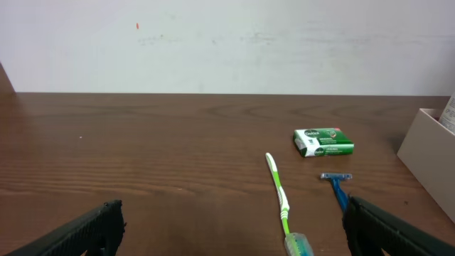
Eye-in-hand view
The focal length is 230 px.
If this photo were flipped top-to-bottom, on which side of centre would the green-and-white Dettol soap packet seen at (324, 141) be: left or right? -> right
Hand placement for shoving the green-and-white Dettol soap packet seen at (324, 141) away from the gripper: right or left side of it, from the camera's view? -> left
